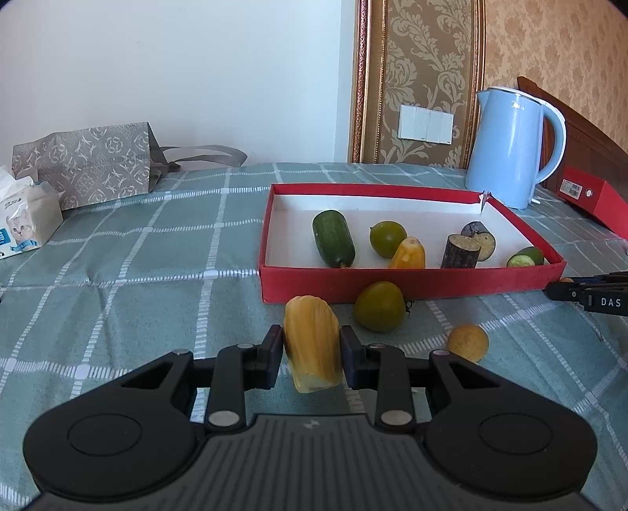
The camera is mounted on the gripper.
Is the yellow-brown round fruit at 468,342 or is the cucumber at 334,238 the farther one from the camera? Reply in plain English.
For the yellow-brown round fruit at 468,342 versus the cucumber at 334,238, the deeper object is the cucumber.
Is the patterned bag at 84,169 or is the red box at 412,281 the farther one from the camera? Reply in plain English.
For the patterned bag at 84,169 versus the red box at 412,281, the deeper object is the patterned bag.
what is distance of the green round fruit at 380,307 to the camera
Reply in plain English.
Along the camera's viewing axis, the green round fruit at 380,307 is 18.9 centimeters out.
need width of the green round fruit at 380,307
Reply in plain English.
The green round fruit at 380,307 measures 3.5 centimeters across.
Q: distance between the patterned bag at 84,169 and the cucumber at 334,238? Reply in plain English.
The cucumber at 334,238 lies at a distance from the patterned bag at 84,169 of about 41.9 centimeters.
